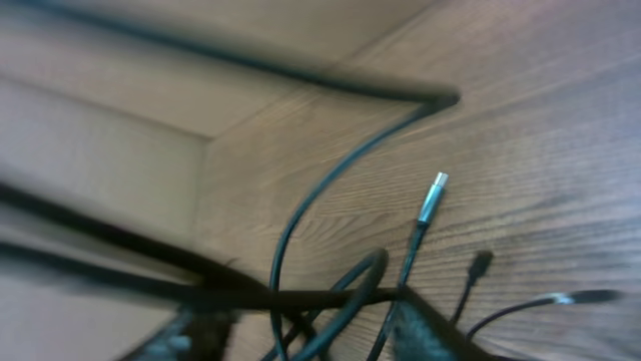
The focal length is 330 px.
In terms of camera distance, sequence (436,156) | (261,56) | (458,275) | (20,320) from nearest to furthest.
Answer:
(458,275)
(436,156)
(261,56)
(20,320)

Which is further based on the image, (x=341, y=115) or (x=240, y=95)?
(x=240, y=95)

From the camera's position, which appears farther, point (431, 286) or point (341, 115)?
point (341, 115)

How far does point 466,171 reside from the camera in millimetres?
332

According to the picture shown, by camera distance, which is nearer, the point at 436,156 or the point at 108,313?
the point at 436,156

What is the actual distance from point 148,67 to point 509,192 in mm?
608

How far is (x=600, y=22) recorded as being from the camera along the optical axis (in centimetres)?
27.0

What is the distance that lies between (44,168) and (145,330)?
1.444ft

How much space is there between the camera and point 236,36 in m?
0.492

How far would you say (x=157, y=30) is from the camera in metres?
0.491

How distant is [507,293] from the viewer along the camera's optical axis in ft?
0.919

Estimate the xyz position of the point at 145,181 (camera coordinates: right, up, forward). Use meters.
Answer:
(-0.448, -0.005, 0.844)

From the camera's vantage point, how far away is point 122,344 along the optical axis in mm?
750

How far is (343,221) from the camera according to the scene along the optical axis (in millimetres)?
455

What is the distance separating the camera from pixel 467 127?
0.341m

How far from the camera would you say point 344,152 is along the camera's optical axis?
48.3 cm

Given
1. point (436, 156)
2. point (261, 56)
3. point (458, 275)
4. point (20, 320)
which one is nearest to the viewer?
point (458, 275)

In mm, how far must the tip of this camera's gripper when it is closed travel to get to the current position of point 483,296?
261

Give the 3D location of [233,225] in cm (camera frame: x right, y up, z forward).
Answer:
(-18.2, -10.0, 70.9)

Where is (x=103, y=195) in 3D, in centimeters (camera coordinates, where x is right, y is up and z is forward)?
(-51.9, -3.9, 78.2)

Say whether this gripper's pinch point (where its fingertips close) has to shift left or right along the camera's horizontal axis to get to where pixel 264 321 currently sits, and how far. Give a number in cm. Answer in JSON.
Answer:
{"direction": "left", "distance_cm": 8.9}

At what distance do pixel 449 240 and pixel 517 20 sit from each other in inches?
9.11

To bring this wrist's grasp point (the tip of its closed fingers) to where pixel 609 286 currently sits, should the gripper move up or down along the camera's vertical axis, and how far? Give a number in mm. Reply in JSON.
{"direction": "down", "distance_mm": 42}

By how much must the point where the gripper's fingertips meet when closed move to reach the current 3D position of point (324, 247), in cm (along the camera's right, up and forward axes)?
(1.0, -6.4, 37.8)

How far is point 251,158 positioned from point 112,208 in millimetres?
384

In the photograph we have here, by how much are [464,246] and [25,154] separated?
2.895 ft

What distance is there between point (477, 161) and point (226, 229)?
1.838 feet
